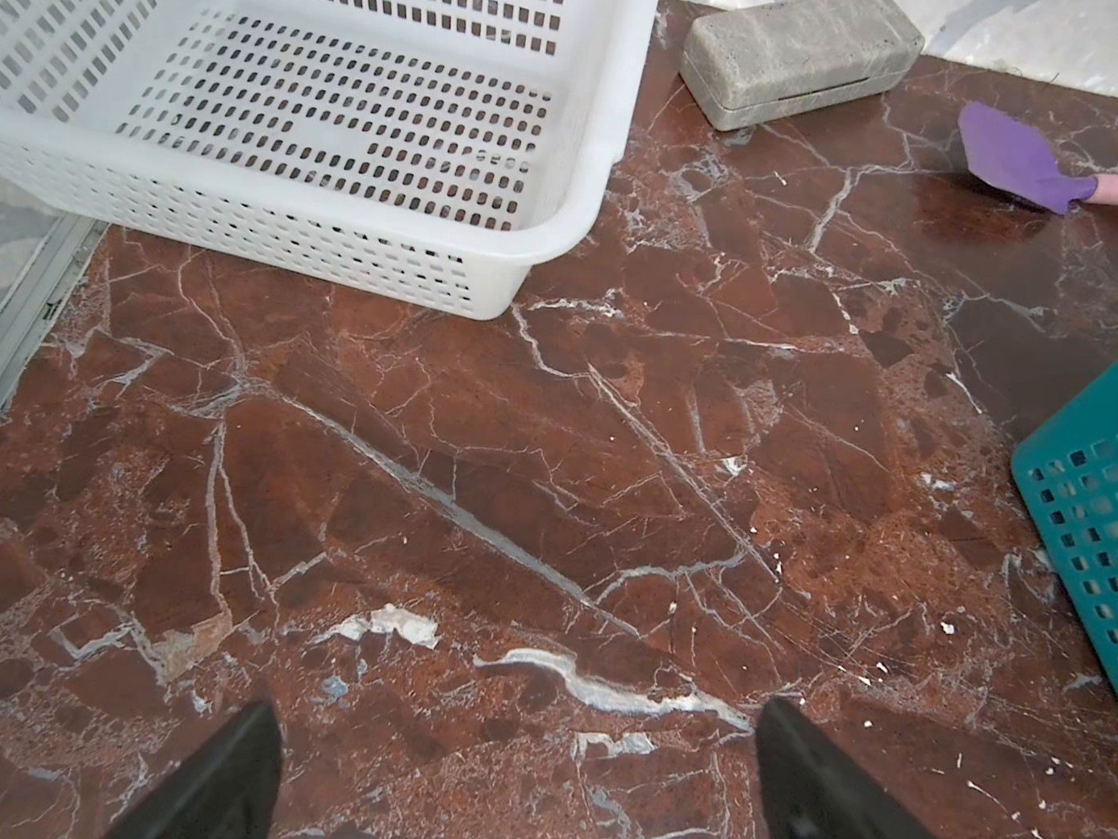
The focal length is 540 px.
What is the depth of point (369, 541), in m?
0.262
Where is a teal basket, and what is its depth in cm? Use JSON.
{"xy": [1109, 469], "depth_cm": 24.1}
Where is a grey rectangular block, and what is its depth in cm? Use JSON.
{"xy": [829, 48], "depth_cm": 36.7}
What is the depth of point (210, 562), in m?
0.254
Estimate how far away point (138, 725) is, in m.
0.229
